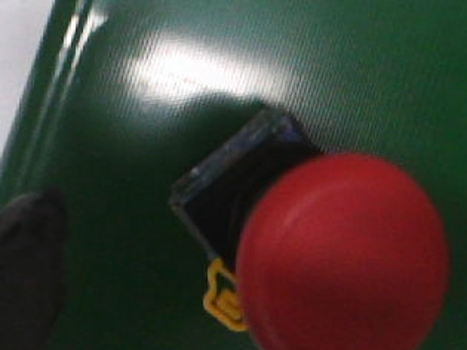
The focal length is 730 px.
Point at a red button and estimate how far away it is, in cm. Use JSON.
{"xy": [343, 246], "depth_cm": 13.1}
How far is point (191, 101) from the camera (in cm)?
19.3
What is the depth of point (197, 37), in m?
0.193
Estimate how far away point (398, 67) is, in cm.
20.6
